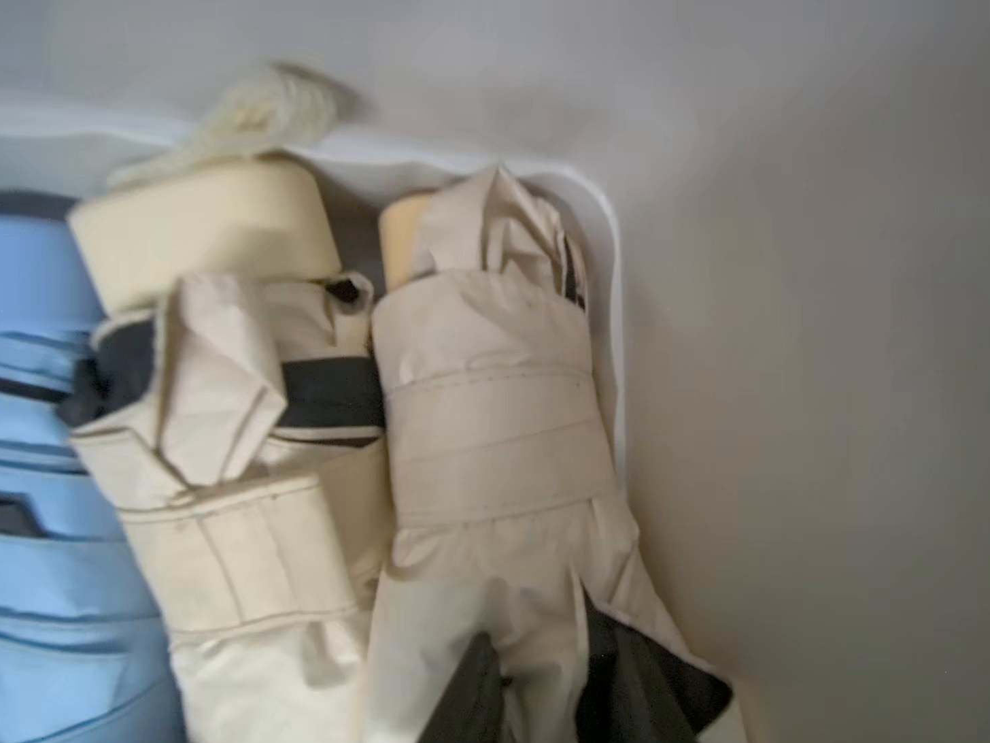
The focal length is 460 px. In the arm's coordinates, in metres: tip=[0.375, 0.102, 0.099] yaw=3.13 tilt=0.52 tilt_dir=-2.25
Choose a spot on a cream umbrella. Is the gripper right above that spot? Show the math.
Cream umbrella: at (489, 424)
Where the gripper would land: (559, 667)
Gap right in the image ≈ -0.012 m
Gap up in the image ≈ 0.046 m
Image right, in the arm's axes = (cos(yaw), sin(yaw)) = (cos(3.13), sin(3.13)) = (-1.000, 0.012)
Image up, in the arm's axes = (-sin(yaw), cos(yaw)) = (-0.012, -1.000)
Move = gap right × image right + gap up × image up = -0.012 × (-1.000, 0.012) + 0.046 × (-0.012, -1.000) = (0.011, -0.046) m
Target = tip + move = (0.375, 0.102) + (0.011, -0.046) = (0.386, 0.056) m
Distance to move = √(0.011² + (-0.046)²) = 0.047 m
Lined up (within 0.02 m)? 0.047 ≥ 0.02, so no
